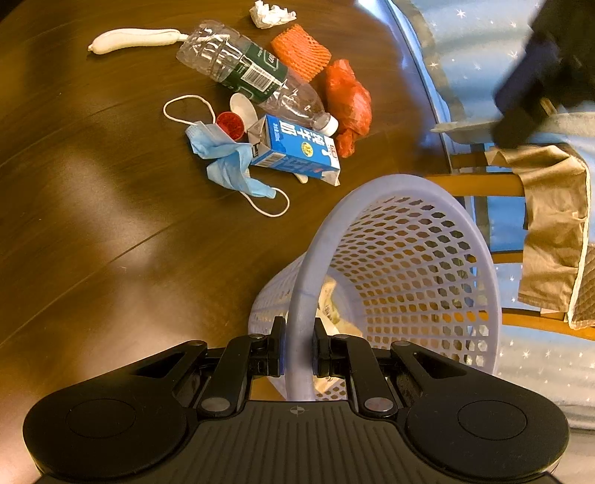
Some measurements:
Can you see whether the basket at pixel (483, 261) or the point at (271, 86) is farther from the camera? the point at (271, 86)
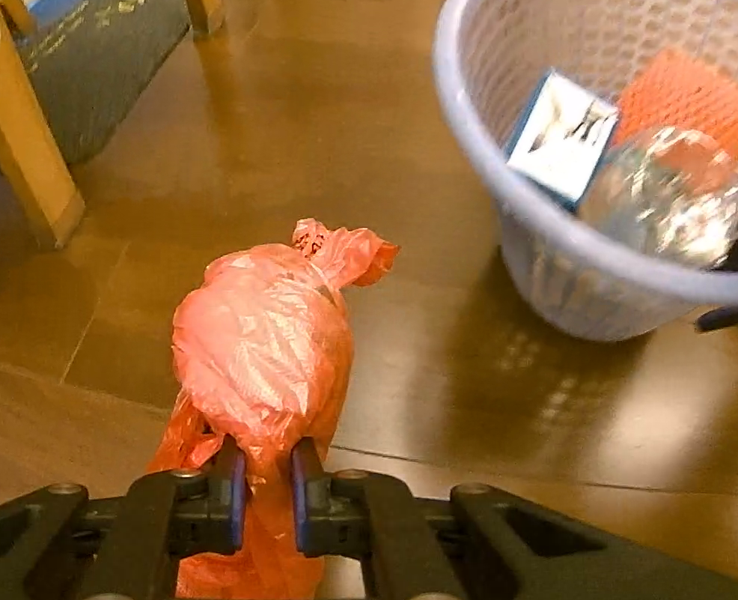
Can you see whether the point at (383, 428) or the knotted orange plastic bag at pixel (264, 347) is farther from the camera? the point at (383, 428)
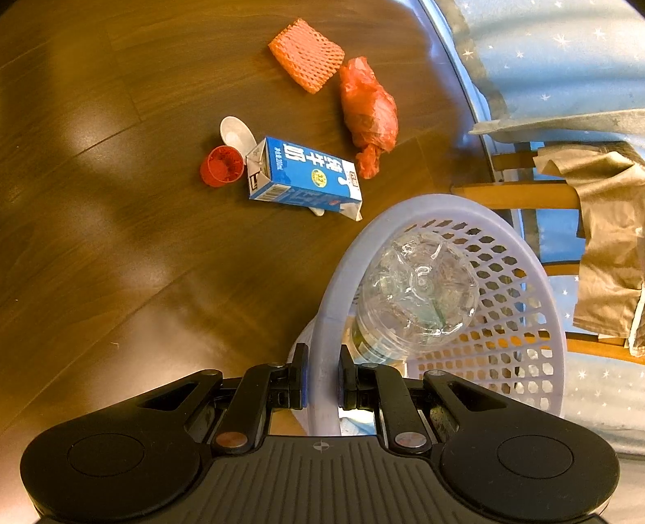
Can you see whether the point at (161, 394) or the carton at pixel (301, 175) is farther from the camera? the carton at pixel (301, 175)
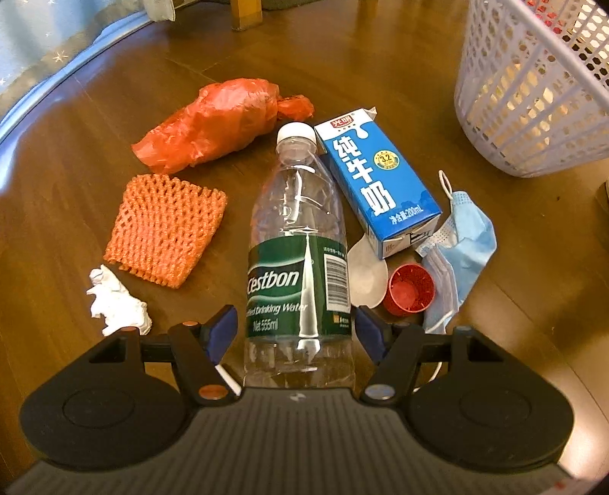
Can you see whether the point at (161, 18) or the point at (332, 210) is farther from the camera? the point at (161, 18)
